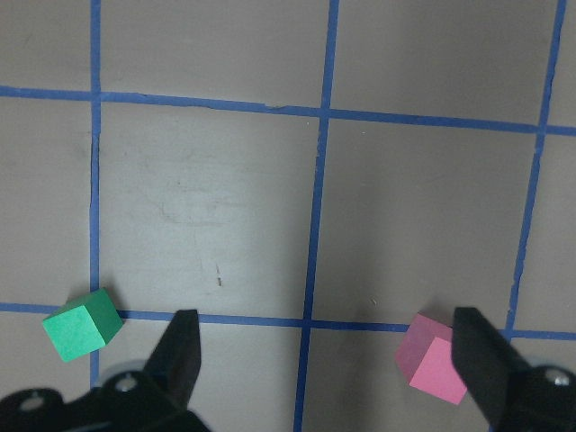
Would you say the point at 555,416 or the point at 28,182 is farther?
the point at 28,182

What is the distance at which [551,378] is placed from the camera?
0.097 m

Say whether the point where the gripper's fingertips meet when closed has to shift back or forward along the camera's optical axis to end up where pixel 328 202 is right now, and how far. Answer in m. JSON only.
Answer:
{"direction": "forward", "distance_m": 0.303}

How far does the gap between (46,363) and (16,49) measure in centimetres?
34.3

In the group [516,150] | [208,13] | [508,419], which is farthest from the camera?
[516,150]

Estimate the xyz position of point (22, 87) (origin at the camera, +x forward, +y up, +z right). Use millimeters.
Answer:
(431, 131, -281)

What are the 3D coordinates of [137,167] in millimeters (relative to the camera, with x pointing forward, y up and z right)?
(448, 50, -168)

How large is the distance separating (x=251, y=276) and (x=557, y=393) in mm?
396

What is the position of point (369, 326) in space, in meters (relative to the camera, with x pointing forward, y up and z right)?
(0.487, -0.129, 0.086)

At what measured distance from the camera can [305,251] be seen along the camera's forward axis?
18.49 inches

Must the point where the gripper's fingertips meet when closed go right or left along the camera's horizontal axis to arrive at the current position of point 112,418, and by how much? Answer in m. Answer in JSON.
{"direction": "left", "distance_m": 0.049}

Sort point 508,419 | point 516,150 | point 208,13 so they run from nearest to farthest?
point 508,419 < point 208,13 < point 516,150

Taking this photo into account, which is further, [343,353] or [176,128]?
[343,353]

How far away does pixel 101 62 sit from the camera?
430 millimetres

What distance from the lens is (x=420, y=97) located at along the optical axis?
448mm

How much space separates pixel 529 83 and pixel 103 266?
50.4 centimetres

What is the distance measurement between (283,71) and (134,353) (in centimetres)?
35.5

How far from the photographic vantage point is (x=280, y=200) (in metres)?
0.459

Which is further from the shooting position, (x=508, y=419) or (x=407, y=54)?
(x=407, y=54)

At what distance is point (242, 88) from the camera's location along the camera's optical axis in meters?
0.439

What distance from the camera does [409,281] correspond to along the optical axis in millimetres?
480

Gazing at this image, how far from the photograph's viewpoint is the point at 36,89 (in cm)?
43.2

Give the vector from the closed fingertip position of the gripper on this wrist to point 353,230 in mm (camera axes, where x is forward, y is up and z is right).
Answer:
(309, 21, 53)

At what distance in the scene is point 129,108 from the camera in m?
0.438

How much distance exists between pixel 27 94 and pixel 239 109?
0.717 ft

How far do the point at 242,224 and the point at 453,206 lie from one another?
0.769 feet

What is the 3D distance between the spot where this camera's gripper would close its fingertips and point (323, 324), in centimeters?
33.7
